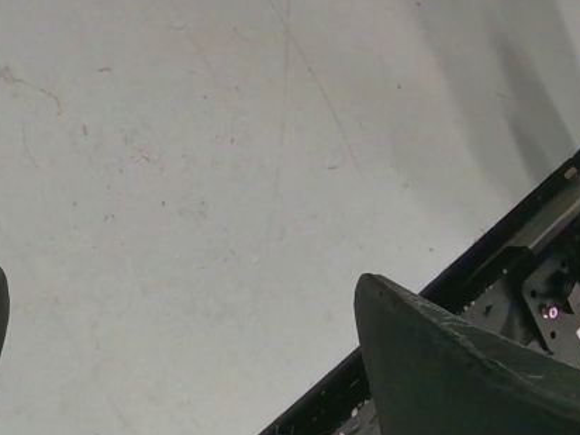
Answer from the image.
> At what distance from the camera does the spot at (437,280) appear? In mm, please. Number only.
471
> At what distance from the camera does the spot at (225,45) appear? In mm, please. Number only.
375
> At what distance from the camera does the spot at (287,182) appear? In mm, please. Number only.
399
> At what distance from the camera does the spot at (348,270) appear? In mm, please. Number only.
425
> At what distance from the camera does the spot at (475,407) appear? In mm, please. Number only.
94
